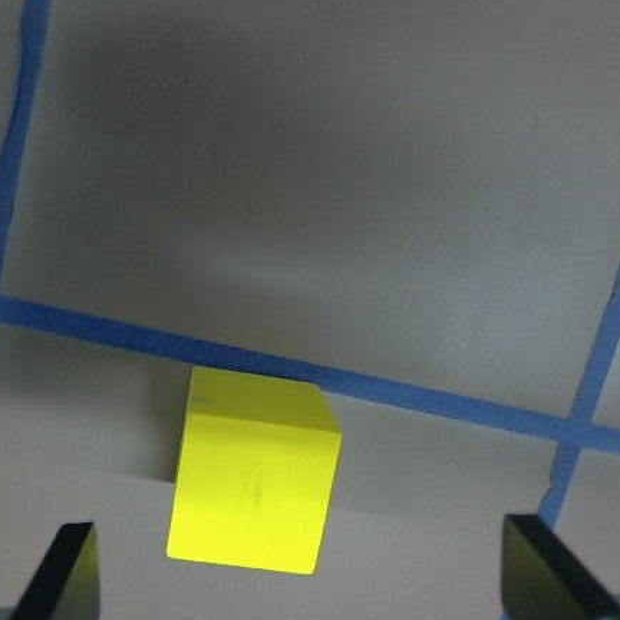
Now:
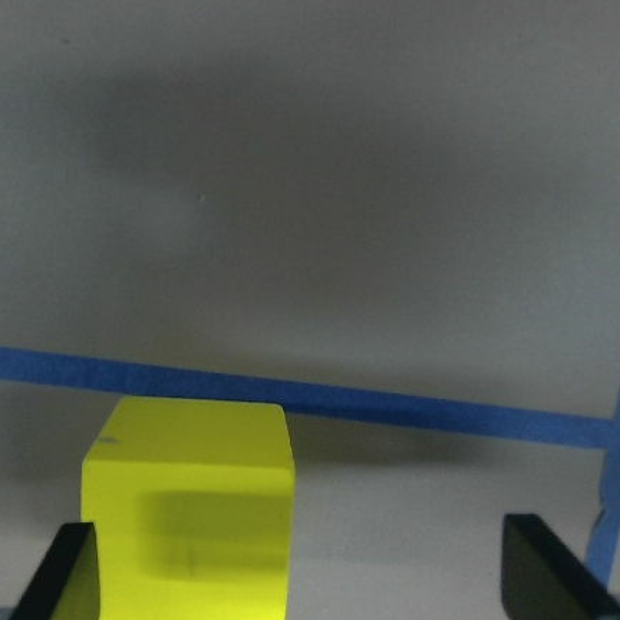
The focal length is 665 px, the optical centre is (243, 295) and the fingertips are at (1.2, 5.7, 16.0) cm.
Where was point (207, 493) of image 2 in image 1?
[276, 446]
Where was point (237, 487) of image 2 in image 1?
[299, 443]
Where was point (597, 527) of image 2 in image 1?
[546, 499]
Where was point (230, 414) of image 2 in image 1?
[281, 387]
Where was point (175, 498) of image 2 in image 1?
[253, 447]
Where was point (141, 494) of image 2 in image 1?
[228, 442]
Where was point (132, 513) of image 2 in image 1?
[220, 455]
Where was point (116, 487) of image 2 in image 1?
[210, 435]
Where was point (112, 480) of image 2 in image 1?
[207, 429]
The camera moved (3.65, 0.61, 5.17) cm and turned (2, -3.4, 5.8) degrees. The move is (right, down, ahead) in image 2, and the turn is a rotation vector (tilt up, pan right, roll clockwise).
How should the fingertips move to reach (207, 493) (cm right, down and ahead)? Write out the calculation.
In image 1: (276, 446)
Lens distortion: small
Without the rotation = (276, 446) rotated by (-2, 3.4, -5.8) degrees = (333, 465)
Disparity in x = 333 - 207 = 126 px
Pixels from centre = 333 - 243 = 90 px
Depth = (focal length · move right - pixels from centre · move ahead) / disparity = (665 · 3.65 - 90 · 5.17) / 126 = (2427.25 - 465.3) / 126 = 1961.95 / 126 = 15.6 cm
Right of the camera = (x - centre x) · depth / focal length = (207 - 243) · 15.6 / 665 = -0.8 cm
Down from the camera = (y - centre y) · depth / focal length = (493 - 295) · 15.6 / 665 = 4.6 cm
From the fingertips = (right, down, depth) - fingertips = (-0.8, 4.6, 15.6) - (1.2, 5.7, 16.0) = (-2.0, -1.1, -0.4) cm
Is that point where the fingertips would close? maybe
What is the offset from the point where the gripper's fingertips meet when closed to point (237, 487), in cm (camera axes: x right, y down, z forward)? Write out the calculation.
In image 1: (299, 443)
Lens distortion: small
Without the rotation = (299, 443) rotated by (-2, 3.4, -5.8) degrees = (356, 460)
Disparity in x = 356 - 237 = 119 px
Pixels from centre = 356 - 243 = 113 px
Depth = (focal length · move right - pixels from centre · move ahead) / disparity = (665 · 3.65 - 113 · 5.17) / 119 = (2427.25 - 584.21) / 119 = 1843.04 / 119 = 15.5 cm
Right of the camera = (x - centre x) · depth / focal length = (237 - 243) · 15.5 / 665 = -0.1 cm
Down from the camera = (y - centre y) · depth / focal length = (487 - 295) · 15.5 / 665 = 4.5 cm
From the fingertips = (right, down, depth) - fingertips = (-0.1, 4.5, 15.5) - (1.2, 5.7, 16.0) = (-1.3, -1.2, -0.5) cm
Is that point where the fingertips would close? maybe
